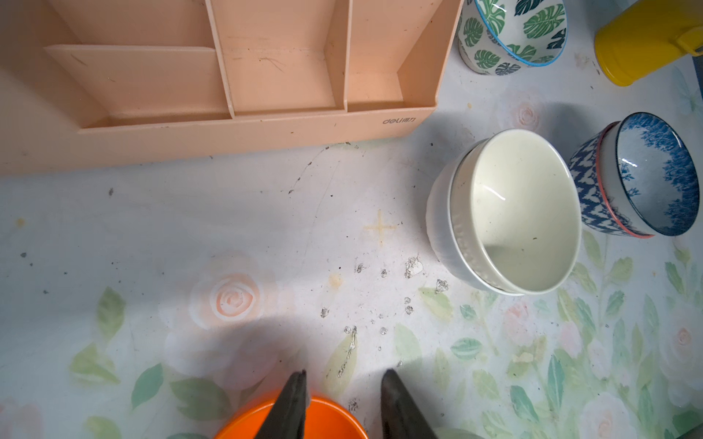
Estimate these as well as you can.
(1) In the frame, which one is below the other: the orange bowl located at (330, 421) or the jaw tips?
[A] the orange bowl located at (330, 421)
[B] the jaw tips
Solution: A
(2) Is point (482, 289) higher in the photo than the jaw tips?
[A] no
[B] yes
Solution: B
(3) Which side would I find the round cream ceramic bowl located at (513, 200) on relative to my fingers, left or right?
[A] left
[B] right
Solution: B
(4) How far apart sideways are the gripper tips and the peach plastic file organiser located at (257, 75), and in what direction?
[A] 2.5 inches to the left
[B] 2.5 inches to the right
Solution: A
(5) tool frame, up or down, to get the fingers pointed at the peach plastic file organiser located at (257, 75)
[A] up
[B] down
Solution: A
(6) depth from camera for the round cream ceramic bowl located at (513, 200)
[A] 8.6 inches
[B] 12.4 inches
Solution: A
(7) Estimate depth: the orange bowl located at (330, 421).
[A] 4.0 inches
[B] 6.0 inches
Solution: B
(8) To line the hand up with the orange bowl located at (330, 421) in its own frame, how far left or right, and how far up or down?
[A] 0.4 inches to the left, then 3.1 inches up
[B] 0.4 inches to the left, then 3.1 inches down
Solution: B
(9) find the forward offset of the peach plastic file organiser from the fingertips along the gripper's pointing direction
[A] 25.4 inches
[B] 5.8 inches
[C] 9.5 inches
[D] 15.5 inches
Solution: B
